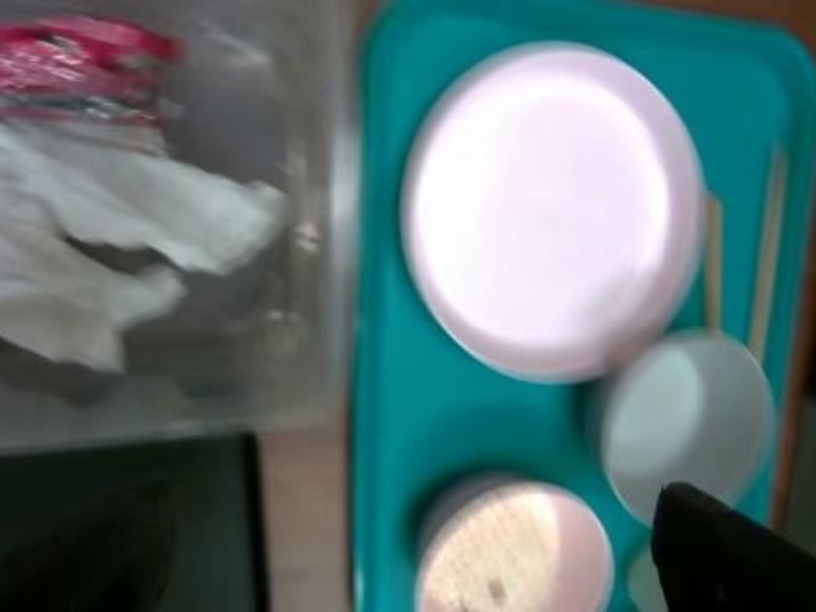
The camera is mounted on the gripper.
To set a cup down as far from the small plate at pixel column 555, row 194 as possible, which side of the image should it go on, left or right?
left
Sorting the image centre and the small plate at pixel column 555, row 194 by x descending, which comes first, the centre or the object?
the object
